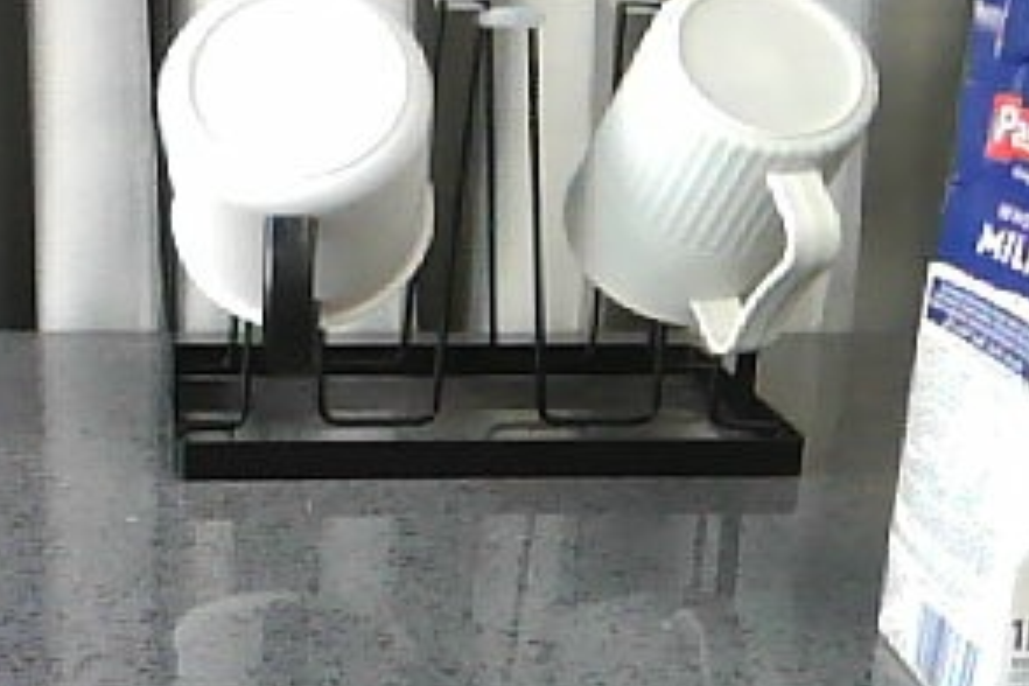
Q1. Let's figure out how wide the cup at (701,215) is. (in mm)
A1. 85 mm

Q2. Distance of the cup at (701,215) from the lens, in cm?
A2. 55.5 cm

